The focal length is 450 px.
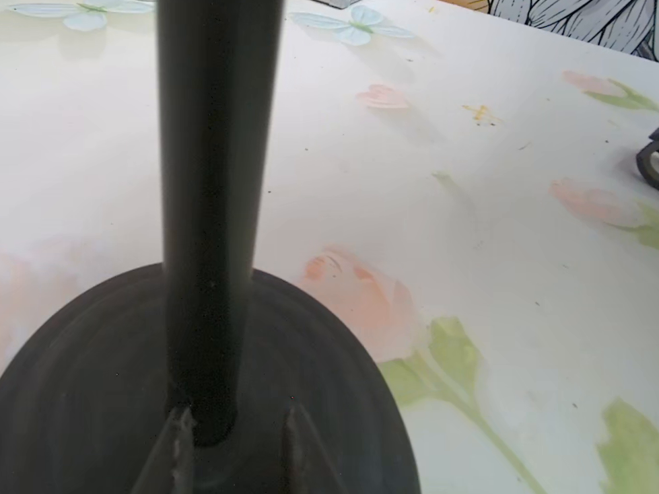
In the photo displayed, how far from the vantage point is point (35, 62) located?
26.0 cm

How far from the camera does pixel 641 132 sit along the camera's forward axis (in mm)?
355

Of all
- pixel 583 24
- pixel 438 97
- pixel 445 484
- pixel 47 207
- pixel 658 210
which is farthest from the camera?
pixel 583 24

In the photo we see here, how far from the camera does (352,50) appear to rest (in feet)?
1.234

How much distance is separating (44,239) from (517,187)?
23.9 cm

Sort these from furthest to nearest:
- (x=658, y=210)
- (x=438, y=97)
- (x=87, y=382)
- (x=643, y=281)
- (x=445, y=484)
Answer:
(x=438, y=97) → (x=658, y=210) → (x=643, y=281) → (x=445, y=484) → (x=87, y=382)

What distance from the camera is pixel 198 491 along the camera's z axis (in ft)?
0.355

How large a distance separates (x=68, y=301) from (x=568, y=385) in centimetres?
17.5

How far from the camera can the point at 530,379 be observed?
178 millimetres

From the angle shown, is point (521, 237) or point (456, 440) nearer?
point (456, 440)

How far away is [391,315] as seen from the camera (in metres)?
0.183

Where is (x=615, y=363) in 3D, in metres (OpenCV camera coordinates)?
(0.099, 0.037, 0.193)

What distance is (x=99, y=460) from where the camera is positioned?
10.7cm

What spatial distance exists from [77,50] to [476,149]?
0.907 ft

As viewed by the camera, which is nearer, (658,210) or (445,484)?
(445,484)

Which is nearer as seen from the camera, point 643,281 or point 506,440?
point 506,440

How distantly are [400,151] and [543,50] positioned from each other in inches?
10.66

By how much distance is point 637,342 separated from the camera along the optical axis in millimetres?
203

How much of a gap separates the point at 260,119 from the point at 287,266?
0.129m

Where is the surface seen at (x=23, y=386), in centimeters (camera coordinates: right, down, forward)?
(-8.4, 3.6, 11.7)

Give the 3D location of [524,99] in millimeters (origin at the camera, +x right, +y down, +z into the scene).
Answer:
(142, -106, 362)

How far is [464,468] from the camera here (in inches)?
5.87

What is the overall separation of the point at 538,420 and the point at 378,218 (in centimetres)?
9.4
